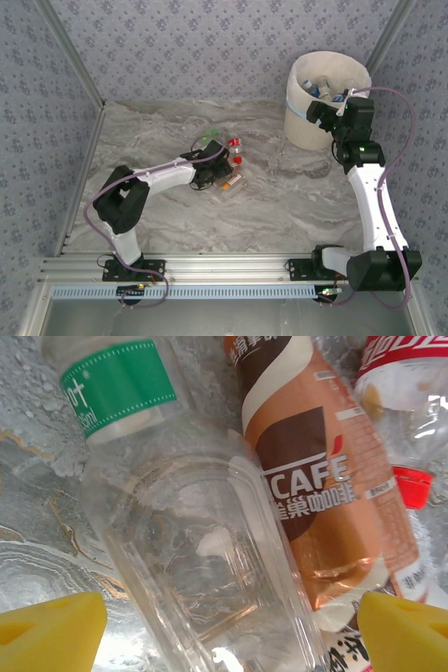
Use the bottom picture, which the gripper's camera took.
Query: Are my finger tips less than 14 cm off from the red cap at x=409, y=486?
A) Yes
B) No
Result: A)
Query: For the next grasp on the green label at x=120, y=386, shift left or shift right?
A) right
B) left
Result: B)
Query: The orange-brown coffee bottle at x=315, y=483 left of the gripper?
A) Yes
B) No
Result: B)
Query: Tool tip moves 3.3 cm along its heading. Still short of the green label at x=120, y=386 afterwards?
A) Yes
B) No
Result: B)
